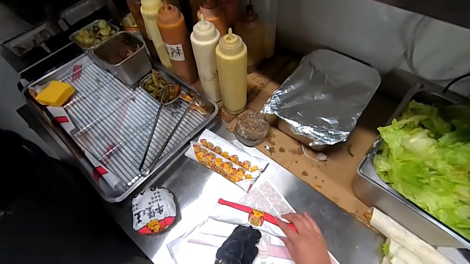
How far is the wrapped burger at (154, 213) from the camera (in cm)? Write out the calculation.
Edge pixels: (154, 187), (154, 233)
Actual size: about 11.3 cm
Apparent size = 233 - 187 = 46 px
Focal length: about 210 px
Distance from the camera = focal length * actual size / apparent size = 210 * 11.3 / 46 = 51.6 cm
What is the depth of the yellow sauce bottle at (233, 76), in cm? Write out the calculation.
Edge pixels: (230, 28), (230, 114)
Actual size: about 24.0 cm
Apparent size = 114 - 28 = 86 px
Distance from the camera = focal length * actual size / apparent size = 210 * 24.0 / 86 = 58.6 cm
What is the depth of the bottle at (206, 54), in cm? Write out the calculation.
Edge pixels: (202, 14), (204, 91)
Actual size: about 22.3 cm
Apparent size = sqrt((204 - 202)^2 + (91 - 14)^2) = 77 px
Distance from the camera = focal length * actual size / apparent size = 210 * 22.3 / 77 = 60.8 cm
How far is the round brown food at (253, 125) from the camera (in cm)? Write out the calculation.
Edge pixels: (251, 109), (251, 146)
Actual size: about 11.1 cm
Apparent size = 146 - 109 = 37 px
Distance from the camera = focal length * actual size / apparent size = 210 * 11.1 / 37 = 63.0 cm
